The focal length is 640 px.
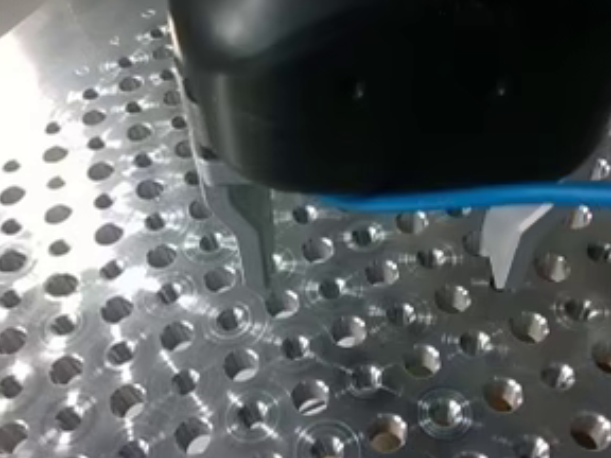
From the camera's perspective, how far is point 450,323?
16.2 cm

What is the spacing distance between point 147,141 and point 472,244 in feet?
0.375

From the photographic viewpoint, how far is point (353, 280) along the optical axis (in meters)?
0.174

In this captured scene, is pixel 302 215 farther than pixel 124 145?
No

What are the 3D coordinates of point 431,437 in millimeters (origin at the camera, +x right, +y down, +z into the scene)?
(29, 48, 144)

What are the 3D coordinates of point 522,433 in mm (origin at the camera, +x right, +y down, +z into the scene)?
(49, 46, 142)

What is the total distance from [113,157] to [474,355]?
13.4 cm

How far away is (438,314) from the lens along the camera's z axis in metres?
0.164

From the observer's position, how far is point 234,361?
6.49 inches

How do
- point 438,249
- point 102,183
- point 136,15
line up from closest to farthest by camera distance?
point 438,249
point 102,183
point 136,15

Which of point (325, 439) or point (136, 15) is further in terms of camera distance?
point (136, 15)

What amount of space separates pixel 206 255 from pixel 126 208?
0.034 meters

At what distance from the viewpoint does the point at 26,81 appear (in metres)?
0.252

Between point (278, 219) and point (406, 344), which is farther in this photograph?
point (278, 219)

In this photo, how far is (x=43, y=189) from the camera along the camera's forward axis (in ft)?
0.698

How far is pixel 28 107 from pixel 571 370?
20.3cm

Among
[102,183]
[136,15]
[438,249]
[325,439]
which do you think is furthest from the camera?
[136,15]

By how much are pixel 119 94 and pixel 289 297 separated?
11.3cm

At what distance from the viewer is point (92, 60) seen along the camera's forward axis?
0.255 metres

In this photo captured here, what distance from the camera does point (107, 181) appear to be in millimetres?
212

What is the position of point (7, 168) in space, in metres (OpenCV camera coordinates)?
(-0.099, -0.020, 0.221)

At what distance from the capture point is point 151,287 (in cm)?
18.2
